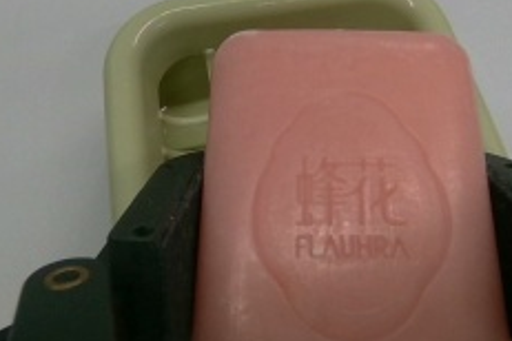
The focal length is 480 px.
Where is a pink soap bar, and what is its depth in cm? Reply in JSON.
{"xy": [353, 328], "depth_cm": 6.6}
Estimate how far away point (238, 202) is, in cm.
7.2
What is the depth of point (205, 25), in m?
0.12
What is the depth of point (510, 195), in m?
0.07
